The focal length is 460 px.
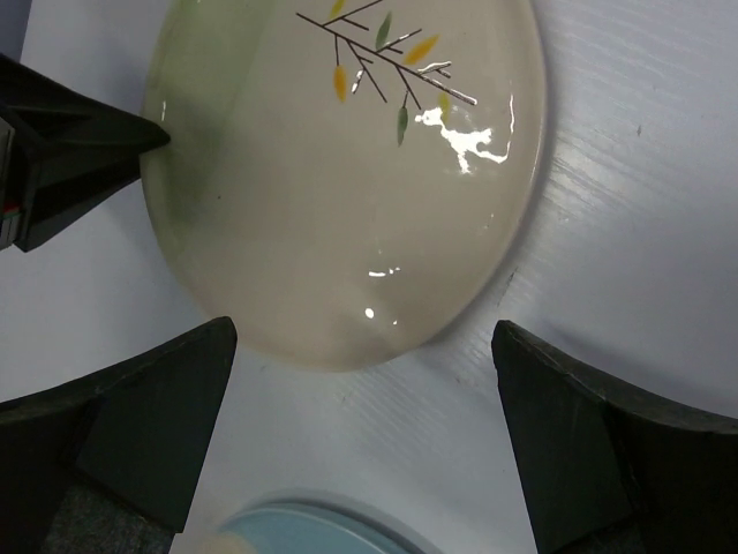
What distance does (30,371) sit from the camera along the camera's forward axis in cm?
34.0

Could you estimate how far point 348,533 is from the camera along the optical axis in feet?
0.69

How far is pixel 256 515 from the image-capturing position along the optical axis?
0.24 m

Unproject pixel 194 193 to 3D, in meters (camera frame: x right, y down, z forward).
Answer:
(-0.097, -0.043, 0.237)

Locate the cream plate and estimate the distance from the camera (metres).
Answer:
(345, 173), 0.194 metres

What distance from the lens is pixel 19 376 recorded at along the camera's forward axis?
349 mm

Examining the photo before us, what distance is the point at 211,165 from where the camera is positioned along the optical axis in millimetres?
230

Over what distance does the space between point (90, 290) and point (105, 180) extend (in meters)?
0.10

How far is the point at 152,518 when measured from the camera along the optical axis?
0.10 meters

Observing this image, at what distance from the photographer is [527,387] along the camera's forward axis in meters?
0.11

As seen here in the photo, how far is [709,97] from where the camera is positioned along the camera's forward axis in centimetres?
13.3

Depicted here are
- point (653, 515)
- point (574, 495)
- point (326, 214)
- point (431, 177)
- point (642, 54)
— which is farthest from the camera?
point (326, 214)

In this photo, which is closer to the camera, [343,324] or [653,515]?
[653,515]

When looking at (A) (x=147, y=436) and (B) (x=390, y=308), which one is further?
(B) (x=390, y=308)

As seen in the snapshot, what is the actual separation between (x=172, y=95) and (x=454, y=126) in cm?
15.9

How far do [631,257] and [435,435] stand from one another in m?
0.10

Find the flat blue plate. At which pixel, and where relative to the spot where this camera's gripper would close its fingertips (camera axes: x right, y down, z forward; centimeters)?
(311, 533), offset (-2.7, 10.8, 7.0)

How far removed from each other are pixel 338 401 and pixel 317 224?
81mm

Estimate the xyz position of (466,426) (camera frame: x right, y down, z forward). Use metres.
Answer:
(0.035, 0.060, 0.179)
